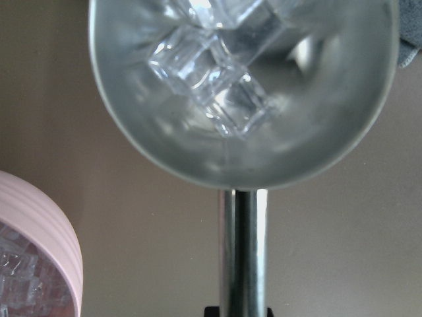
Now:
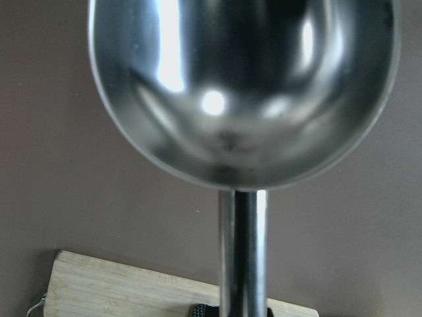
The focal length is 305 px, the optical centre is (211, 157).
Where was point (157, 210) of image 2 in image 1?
hidden
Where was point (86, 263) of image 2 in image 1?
out of view
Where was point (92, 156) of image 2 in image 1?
[204, 266]
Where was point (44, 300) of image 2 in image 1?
out of view
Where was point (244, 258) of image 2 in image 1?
on the gripper
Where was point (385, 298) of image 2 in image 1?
out of view
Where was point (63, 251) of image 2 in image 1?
out of view
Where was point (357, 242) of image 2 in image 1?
out of view
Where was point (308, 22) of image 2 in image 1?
out of view
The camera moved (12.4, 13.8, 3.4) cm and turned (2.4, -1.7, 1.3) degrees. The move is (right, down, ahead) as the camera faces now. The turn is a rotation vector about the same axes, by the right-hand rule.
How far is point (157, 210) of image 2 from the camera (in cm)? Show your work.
Same point in image 1: hidden, so can't triangulate
Estimated depth ≈ 33.1 cm
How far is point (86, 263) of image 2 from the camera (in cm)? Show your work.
Same point in image 1: out of view, so can't triangulate
Estimated depth ≈ 33.5 cm
